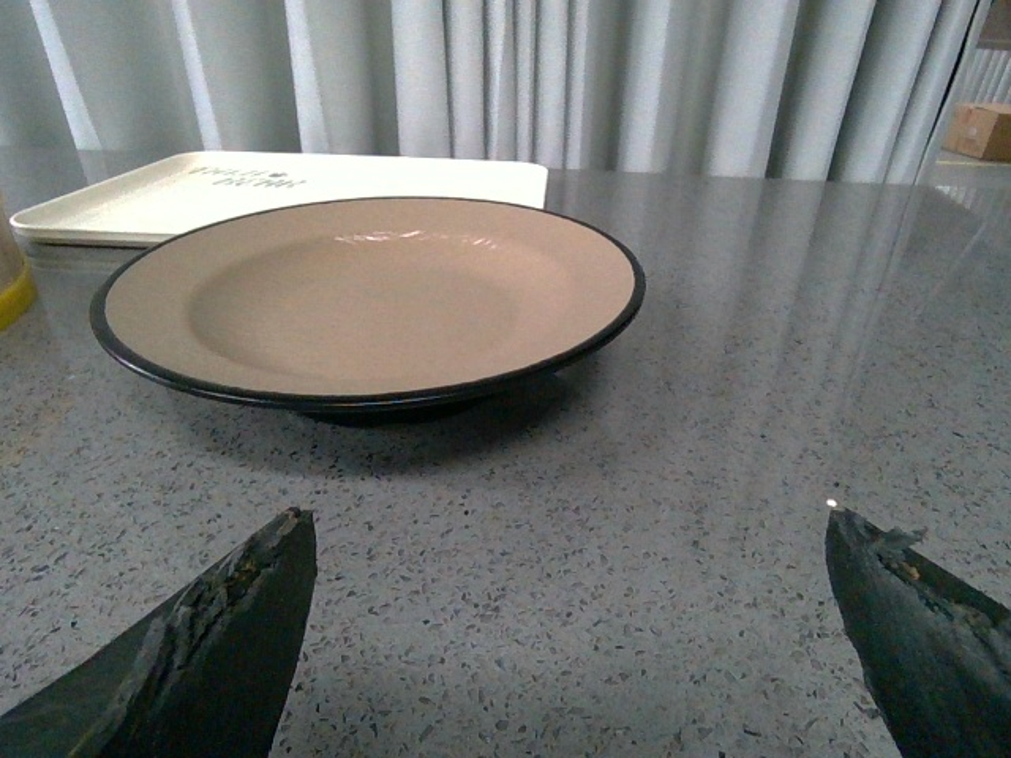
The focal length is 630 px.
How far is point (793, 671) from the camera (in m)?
0.16
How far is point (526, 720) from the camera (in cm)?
14.7
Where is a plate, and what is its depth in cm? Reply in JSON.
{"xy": [387, 303], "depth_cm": 30.7}
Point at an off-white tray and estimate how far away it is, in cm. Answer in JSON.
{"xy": [191, 190], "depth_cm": 57.9}
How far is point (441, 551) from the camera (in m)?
0.19
